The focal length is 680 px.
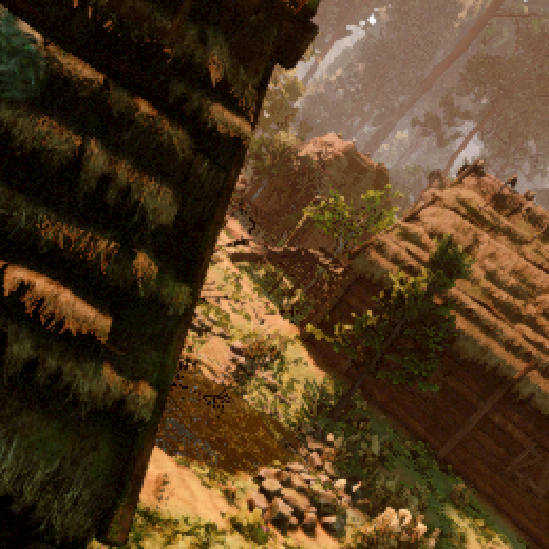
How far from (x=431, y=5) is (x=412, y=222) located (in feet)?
216

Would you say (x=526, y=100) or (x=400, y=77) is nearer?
(x=526, y=100)

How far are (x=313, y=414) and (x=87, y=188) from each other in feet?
50.1

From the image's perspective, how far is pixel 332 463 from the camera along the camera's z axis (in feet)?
61.1

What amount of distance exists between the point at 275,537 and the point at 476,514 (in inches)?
326

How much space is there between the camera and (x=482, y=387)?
70.1 feet

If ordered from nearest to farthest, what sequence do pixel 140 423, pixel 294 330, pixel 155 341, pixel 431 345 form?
pixel 140 423
pixel 155 341
pixel 431 345
pixel 294 330

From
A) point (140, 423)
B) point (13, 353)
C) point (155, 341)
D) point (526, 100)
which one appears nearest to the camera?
point (13, 353)

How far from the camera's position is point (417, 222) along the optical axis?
24331mm

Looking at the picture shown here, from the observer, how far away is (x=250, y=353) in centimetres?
2073

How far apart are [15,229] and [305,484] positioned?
40.4 feet

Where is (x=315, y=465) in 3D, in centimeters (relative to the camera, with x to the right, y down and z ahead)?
(99, 510, 1800)

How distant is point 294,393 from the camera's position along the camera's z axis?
20976 mm

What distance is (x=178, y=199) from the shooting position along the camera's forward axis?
263 inches

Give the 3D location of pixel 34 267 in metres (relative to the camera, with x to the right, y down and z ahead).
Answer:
(-2.08, -0.06, 5.60)

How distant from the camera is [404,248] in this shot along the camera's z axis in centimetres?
2304

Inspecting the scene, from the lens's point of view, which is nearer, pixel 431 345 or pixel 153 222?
pixel 153 222

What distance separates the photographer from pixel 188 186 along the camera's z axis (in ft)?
22.6

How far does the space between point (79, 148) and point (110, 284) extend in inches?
53.2

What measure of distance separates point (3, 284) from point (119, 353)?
46.5 inches

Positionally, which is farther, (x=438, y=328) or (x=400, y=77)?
(x=400, y=77)

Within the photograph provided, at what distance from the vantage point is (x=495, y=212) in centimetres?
2463

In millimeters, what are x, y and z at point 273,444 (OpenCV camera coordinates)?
(-118, 4664, 18349)
